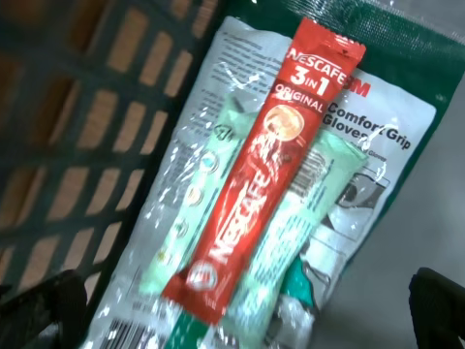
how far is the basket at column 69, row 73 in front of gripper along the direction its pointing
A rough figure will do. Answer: 4 centimeters
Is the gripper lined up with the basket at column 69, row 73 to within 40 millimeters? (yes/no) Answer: no
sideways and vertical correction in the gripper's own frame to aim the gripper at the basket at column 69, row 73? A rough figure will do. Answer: left: 6 centimeters / up: 6 centimeters
